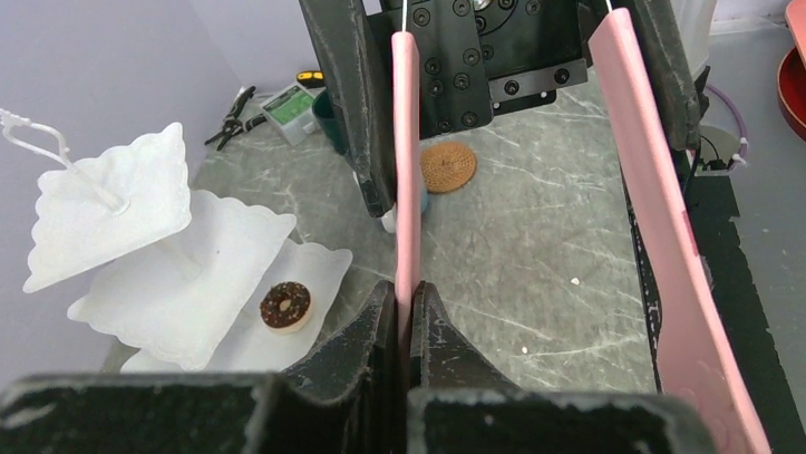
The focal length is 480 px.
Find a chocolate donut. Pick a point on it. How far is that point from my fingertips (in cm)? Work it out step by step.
Where the fingertips would meet: pixel (409, 289), depth ≈ 14.9 cm
Chocolate donut: pixel (287, 301), depth ≈ 62.2 cm
Forward = object depth - fingertip depth = 62.2 - 14.9 = 47.3 cm
Right of the fingertips ≈ -17.7 cm
Down from the fingertips ≈ 7.2 cm
Distance = √(forward² + right² + down²) = √(47.3² + (-17.7)² + 7.2²) = 51.0 cm
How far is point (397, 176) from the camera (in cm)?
12.9
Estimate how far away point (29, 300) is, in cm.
57.4
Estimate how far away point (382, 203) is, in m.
0.124
